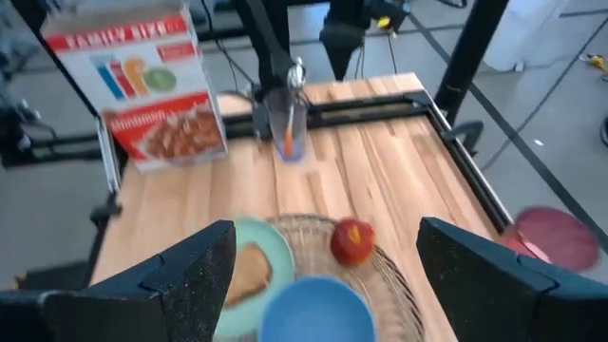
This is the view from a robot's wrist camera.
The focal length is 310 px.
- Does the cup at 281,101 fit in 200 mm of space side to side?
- yep
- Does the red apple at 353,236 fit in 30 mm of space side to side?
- nope
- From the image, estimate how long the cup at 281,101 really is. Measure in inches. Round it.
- 6 in
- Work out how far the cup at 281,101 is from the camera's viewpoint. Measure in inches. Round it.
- 24 in
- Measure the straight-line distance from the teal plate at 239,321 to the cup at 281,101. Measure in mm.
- 402 mm
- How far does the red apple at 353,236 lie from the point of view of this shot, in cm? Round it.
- 47 cm
